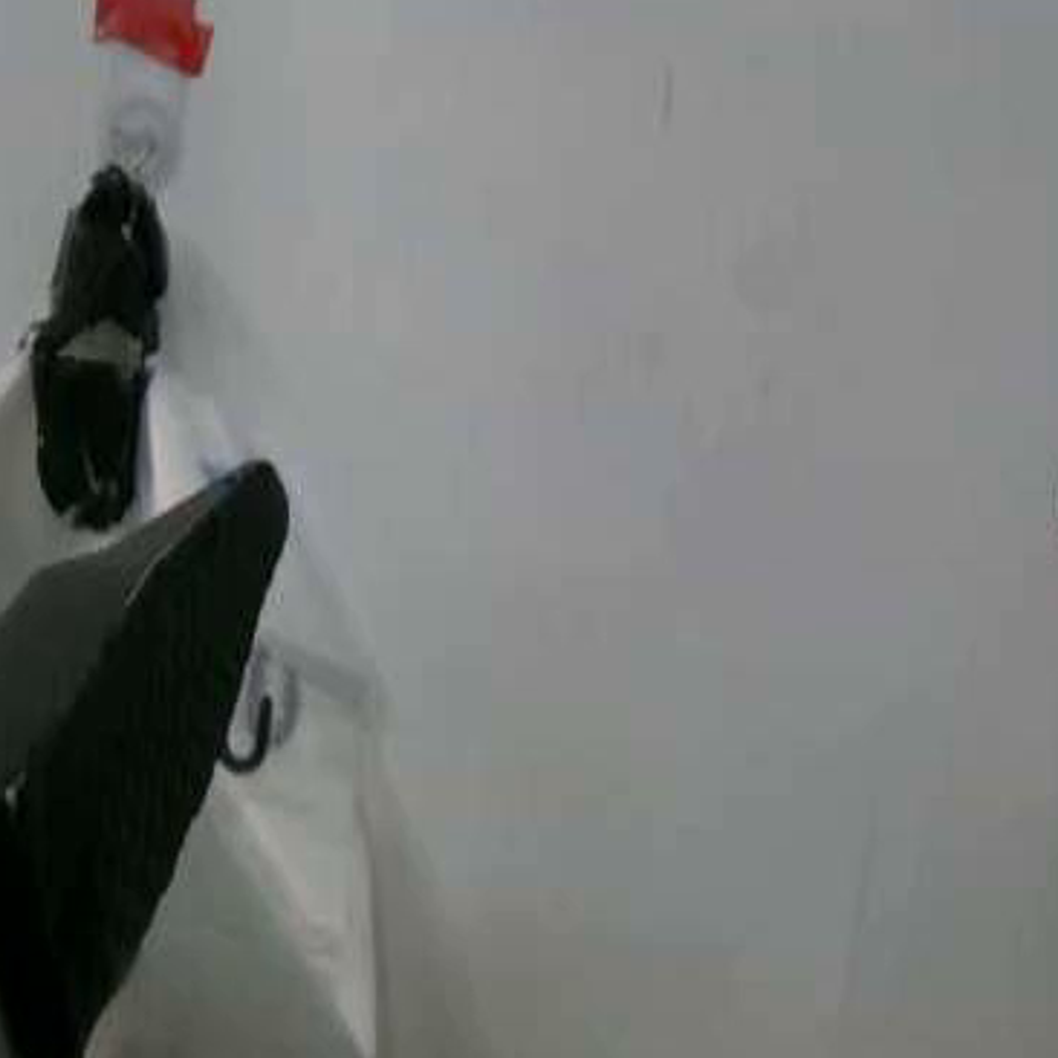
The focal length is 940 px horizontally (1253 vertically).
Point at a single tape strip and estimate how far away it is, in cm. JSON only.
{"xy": [151, 21], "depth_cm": 47.0}
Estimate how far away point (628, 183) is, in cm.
47.2
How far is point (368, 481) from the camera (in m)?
0.463
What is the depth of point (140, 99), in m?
0.467
